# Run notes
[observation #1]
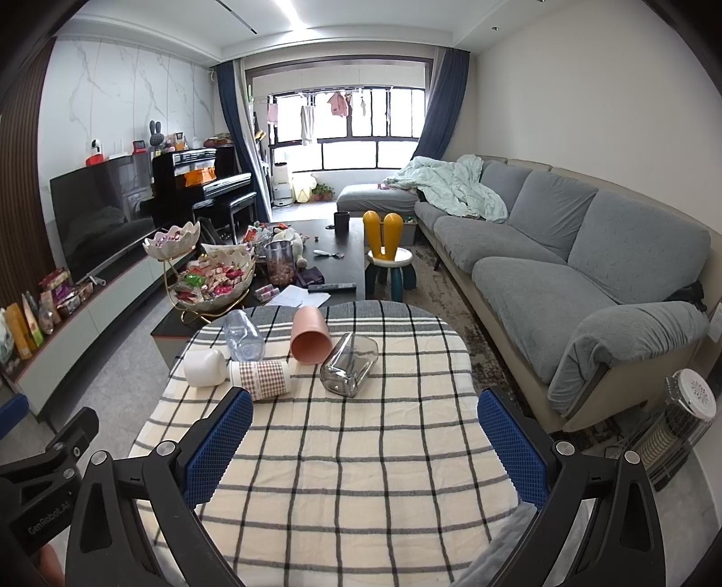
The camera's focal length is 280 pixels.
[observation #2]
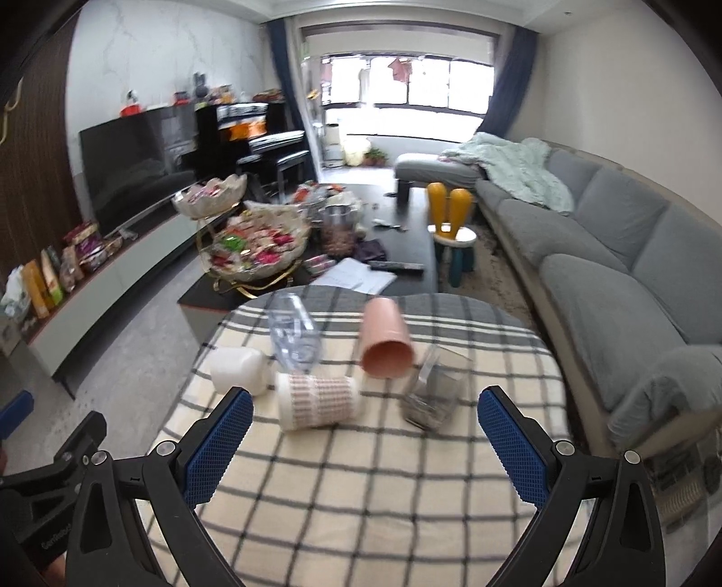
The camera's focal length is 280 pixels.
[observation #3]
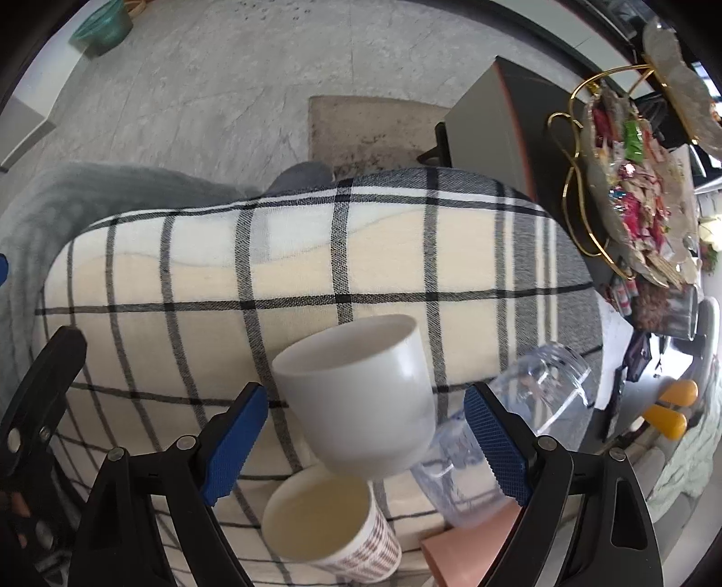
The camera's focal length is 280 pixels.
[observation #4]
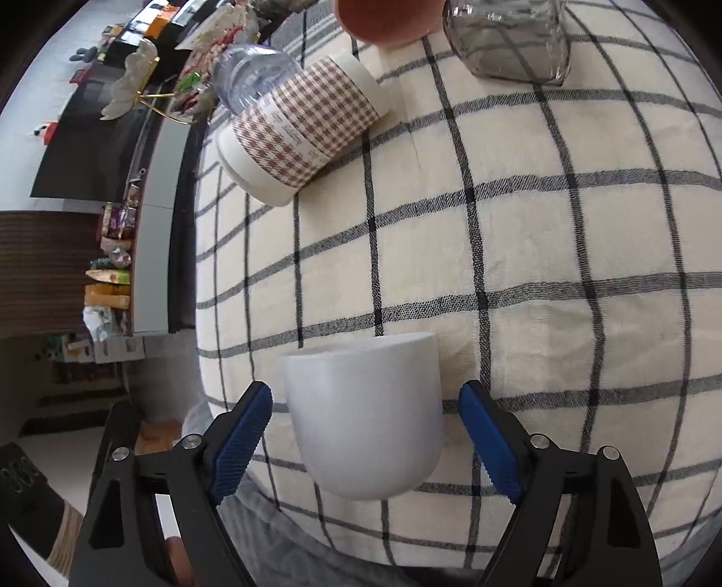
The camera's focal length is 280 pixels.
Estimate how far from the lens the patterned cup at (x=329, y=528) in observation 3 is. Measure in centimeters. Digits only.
11.4
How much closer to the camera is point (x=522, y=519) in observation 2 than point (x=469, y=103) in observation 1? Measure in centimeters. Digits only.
229.6
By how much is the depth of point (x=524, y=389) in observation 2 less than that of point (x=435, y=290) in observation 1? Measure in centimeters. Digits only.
135.6
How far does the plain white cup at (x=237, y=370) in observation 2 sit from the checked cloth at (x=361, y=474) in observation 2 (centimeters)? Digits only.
19.2
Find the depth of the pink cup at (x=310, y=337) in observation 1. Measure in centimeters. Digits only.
48.6
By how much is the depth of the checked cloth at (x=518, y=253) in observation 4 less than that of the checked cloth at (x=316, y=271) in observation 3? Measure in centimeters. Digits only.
4.2
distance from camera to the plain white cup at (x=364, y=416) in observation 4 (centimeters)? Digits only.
8.3
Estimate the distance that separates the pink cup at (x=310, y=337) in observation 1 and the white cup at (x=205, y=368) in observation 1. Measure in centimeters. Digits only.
19.4
